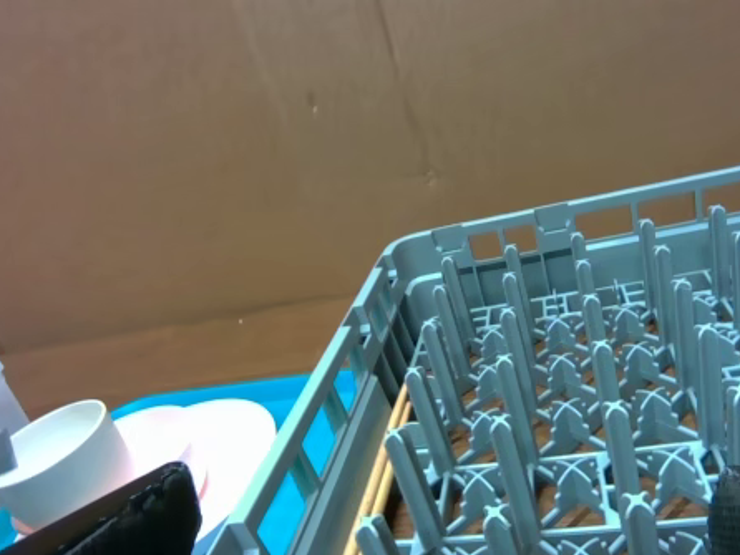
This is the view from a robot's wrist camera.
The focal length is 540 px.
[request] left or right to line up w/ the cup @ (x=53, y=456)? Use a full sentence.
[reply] In this image, the cup @ (x=53, y=456) sits on the gripper's left.
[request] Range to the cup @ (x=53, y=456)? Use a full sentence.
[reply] The z-distance from the camera to the cup @ (x=53, y=456) is 12.6 inches.
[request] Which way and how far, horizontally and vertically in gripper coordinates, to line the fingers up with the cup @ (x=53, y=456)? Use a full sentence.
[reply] The sideways and vertical offset from the gripper's axis to the cup @ (x=53, y=456) is 9.4 inches left and 5.9 inches down.
